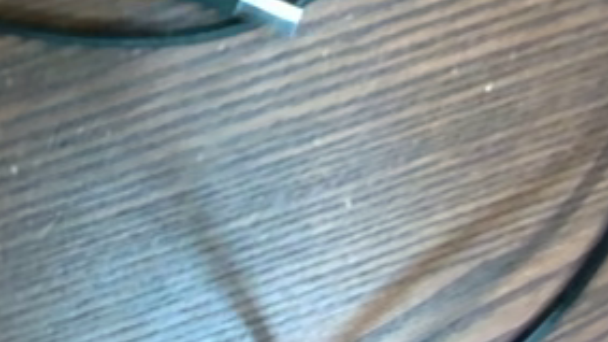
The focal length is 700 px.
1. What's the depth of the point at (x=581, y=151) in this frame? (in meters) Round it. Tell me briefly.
Looks like 0.19 metres.
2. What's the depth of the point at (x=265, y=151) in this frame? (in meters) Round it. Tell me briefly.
Looks like 0.16 metres.
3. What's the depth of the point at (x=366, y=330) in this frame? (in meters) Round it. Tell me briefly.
Looks like 0.19 metres.
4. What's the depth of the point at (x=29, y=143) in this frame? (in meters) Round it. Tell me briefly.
Looks like 0.14 metres.
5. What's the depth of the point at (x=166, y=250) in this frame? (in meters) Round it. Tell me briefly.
Looks like 0.16 metres.
